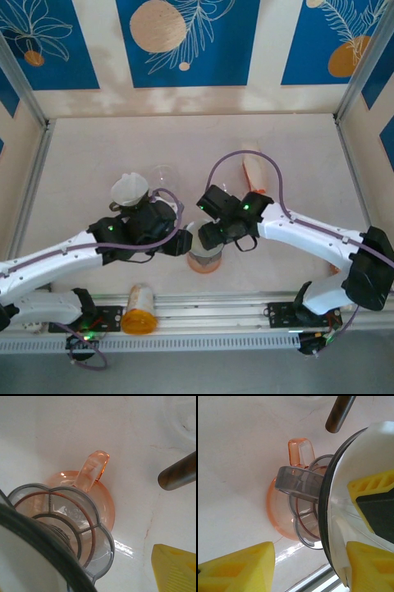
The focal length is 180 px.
the dripper seen at [298, 478] left/right from fingers ... 7 millimetres left.
pre-approach end effector alignment for the white paper filter seen at [378, 450] ... 44 millimetres right; 44 millimetres up.
the cup seen at [278, 512] distance from fingertips ... 150 millimetres.
Image up/down needed from the gripper's centerline for the dripper seen at [298, 478] ... Up.
